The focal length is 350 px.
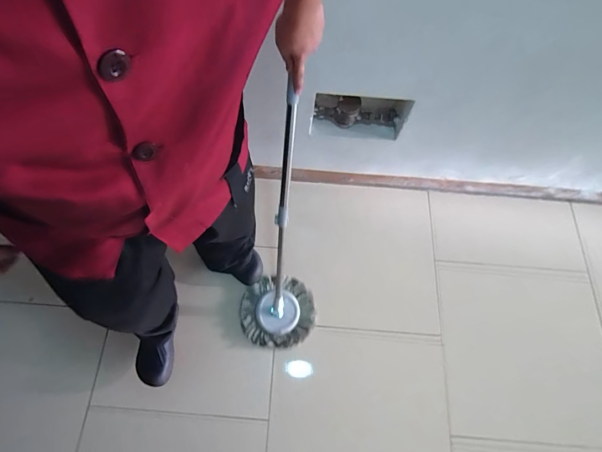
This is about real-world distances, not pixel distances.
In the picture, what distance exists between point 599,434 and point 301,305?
1038mm

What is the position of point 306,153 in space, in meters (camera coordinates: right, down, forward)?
(0.014, -0.258, 1.250)

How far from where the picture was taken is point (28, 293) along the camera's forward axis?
124.2cm

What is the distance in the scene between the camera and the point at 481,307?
149.6cm

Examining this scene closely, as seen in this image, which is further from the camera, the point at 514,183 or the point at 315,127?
the point at 514,183

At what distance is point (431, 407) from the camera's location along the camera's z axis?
1234mm

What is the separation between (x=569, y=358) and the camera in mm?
1325

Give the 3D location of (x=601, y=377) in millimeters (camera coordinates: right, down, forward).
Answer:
(1024, 517, 1262)

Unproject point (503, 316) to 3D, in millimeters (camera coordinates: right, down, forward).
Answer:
(813, 365, 1466)

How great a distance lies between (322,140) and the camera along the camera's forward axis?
4.048 feet

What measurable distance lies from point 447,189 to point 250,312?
0.951 m

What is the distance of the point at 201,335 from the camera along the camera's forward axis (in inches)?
50.64

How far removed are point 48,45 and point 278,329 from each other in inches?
46.12

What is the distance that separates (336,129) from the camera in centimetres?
120.8

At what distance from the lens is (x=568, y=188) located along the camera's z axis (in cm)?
144.2

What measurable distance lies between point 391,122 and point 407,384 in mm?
924

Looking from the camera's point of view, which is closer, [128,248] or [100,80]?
[100,80]

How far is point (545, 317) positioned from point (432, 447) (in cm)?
67.9

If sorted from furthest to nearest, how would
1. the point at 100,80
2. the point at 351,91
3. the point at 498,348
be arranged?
the point at 498,348 → the point at 351,91 → the point at 100,80

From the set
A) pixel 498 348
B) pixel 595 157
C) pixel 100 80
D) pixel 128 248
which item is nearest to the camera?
pixel 100 80

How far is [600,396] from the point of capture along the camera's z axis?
123.9 centimetres

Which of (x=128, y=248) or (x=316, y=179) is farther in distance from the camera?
(x=316, y=179)

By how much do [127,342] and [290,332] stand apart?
1.897ft
